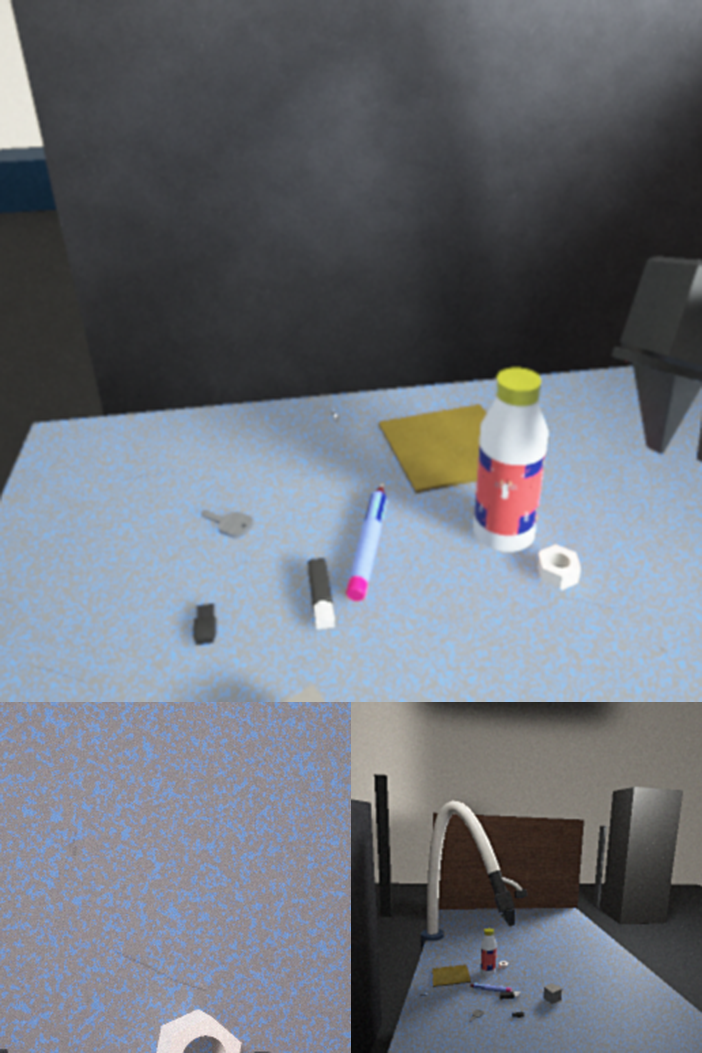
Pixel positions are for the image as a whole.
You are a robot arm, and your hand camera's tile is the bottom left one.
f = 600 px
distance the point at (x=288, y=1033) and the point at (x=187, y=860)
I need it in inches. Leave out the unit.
3.1
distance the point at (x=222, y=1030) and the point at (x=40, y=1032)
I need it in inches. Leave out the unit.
2.4
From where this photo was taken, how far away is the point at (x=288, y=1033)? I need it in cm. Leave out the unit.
23.7
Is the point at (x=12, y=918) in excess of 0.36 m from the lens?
no
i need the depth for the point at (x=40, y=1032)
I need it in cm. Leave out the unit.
20.9
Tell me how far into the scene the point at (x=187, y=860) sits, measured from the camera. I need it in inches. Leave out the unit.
8.8
